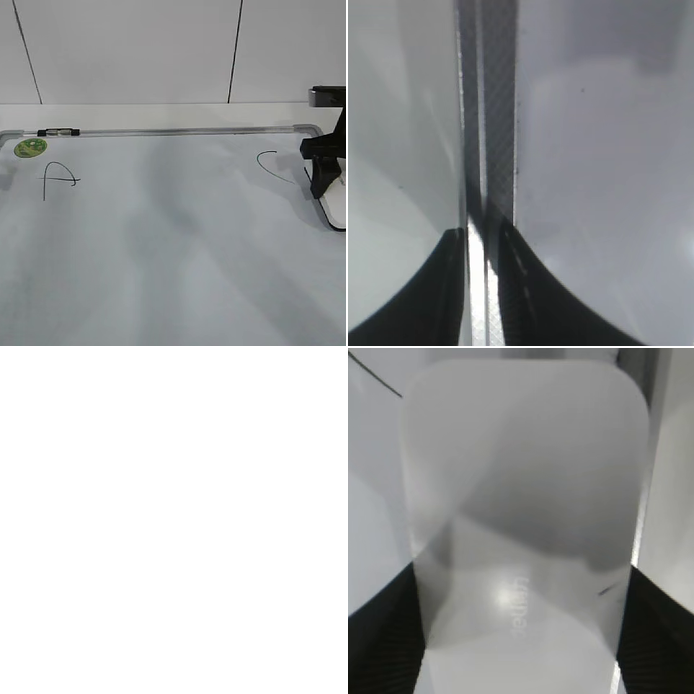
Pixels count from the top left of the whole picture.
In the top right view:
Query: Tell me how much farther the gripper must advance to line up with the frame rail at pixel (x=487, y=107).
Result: Roughly 1.0 cm.
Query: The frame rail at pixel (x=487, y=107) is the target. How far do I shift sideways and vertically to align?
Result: Right: 0.0 cm, then up: 5.2 cm.
